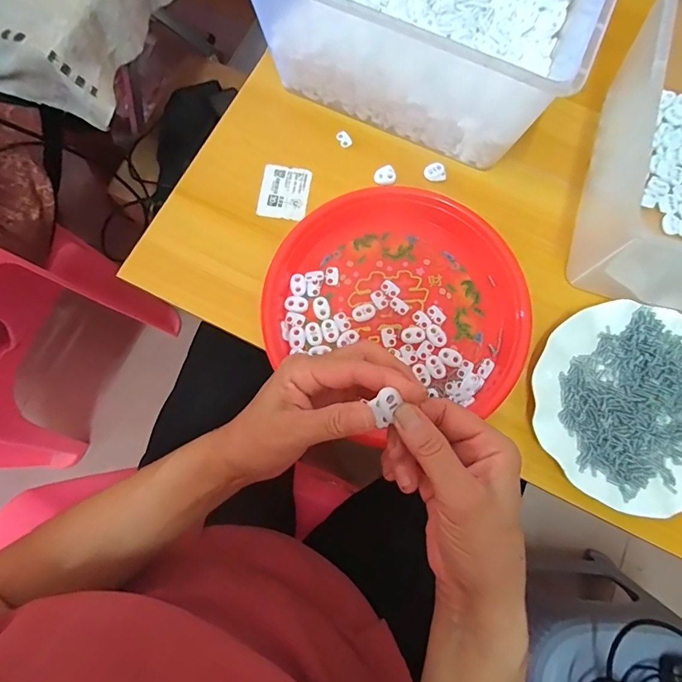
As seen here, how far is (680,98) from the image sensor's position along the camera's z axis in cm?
44.4

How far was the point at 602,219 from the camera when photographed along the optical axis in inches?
16.30

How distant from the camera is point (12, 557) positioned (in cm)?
31.2

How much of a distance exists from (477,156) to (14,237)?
545 millimetres

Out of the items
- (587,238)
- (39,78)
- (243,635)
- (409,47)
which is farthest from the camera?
(39,78)

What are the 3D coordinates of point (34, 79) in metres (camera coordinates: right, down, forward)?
(-0.354, -0.302, 0.509)

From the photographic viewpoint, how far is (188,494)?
0.305 metres

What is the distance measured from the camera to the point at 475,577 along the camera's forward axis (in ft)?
0.755

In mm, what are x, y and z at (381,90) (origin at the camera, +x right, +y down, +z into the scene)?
(39, -240, 412)

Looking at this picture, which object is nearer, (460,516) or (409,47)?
(460,516)

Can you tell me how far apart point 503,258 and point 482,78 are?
0.519 ft

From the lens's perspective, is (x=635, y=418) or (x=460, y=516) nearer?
(x=460, y=516)

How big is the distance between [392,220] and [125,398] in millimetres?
707

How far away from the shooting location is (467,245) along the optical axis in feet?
1.409

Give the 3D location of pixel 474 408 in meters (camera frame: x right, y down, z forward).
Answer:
(0.120, 0.060, 0.390)

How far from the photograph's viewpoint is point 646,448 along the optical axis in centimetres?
38.8

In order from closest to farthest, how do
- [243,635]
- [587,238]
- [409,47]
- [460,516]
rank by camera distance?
[460,516], [243,635], [409,47], [587,238]

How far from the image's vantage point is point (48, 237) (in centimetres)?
58.4

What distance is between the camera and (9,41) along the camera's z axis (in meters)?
0.474

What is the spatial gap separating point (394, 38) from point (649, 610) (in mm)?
780

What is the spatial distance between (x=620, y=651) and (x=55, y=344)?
3.542 ft

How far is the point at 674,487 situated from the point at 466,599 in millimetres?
257

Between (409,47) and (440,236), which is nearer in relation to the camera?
(409,47)
